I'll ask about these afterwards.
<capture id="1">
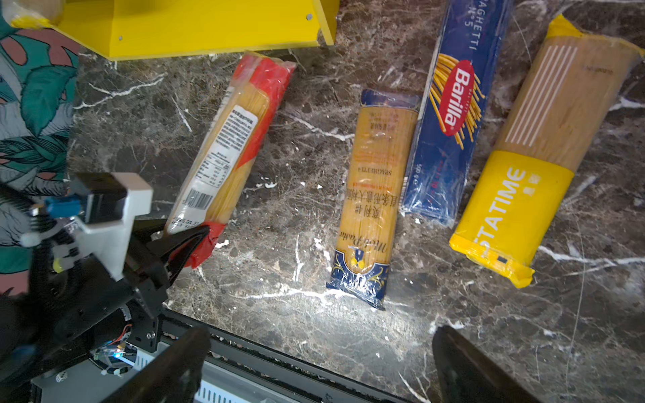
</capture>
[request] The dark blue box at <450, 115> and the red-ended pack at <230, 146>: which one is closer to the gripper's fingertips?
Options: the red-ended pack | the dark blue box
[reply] the red-ended pack
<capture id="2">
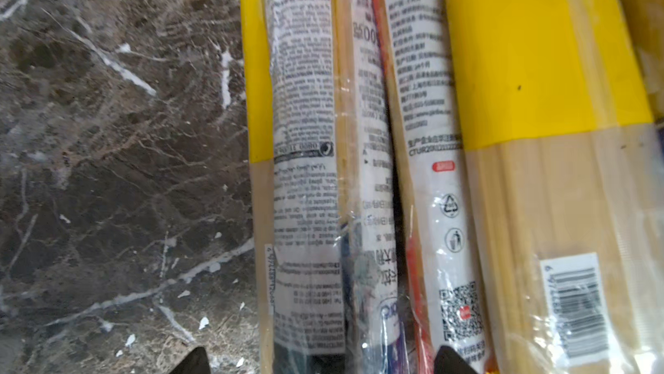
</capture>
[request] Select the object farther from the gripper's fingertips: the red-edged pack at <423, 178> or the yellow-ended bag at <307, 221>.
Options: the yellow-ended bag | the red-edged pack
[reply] the red-edged pack
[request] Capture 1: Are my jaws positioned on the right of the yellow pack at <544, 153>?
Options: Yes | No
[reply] No
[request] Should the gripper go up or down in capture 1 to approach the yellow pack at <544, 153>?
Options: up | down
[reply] up
